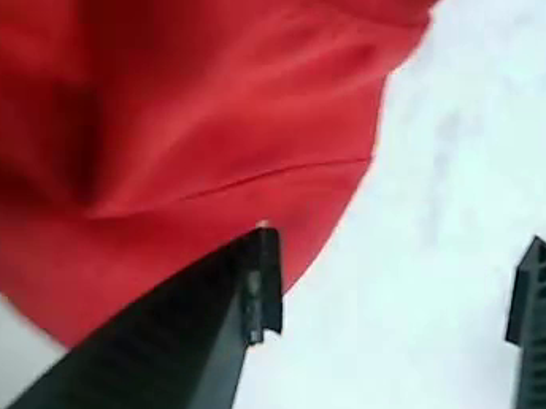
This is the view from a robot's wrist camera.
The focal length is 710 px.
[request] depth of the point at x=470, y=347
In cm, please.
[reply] 21.5 cm
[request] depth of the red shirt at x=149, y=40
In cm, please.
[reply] 17.1 cm
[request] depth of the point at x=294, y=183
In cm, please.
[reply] 19.2 cm
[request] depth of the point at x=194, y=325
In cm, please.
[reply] 10.6 cm
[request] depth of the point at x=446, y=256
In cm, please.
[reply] 20.3 cm
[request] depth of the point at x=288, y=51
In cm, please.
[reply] 17.2 cm
